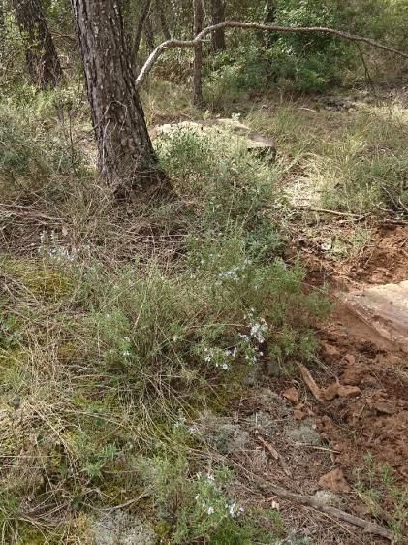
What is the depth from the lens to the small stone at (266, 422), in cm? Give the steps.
Opposite edges: (250, 415), (278, 432)
Physical span parallel to the image plane ≈ 16.1 cm
Span in the image = √((278 - 250)² + (432 - 415)²) = 33 px
Focal length ≈ 490 px
Depth = focal length × physical span / span in the image = 490 × 16.1 / 33 = 239.1 cm
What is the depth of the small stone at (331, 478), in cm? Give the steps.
Opposite edges: (317, 484), (348, 484)
Physical span parallel to the image plane ≈ 13.2 cm
Span in the image = 348 - 317 = 31 px
Depth = focal length × physical span / span in the image = 490 × 13.2 / 31 = 208.6 cm
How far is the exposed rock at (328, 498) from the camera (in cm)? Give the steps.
Opposite edges: (311, 496), (341, 503)
Physical span parallel to the image plane ≈ 12.6 cm
Span in the image = √((341 - 311)² + (503 - 496)²) = 31 px
Depth = focal length × physical span / span in the image = 490 × 12.6 / 31 = 199.2 cm
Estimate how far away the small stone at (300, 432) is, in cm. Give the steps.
Opposite edges: (283, 434), (320, 434)
Physical span parallel to the image plane ≈ 17.1 cm
Span in the image = 320 - 283 = 37 px
Depth = focal length × physical span / span in the image = 490 × 17.1 / 37 = 226.5 cm
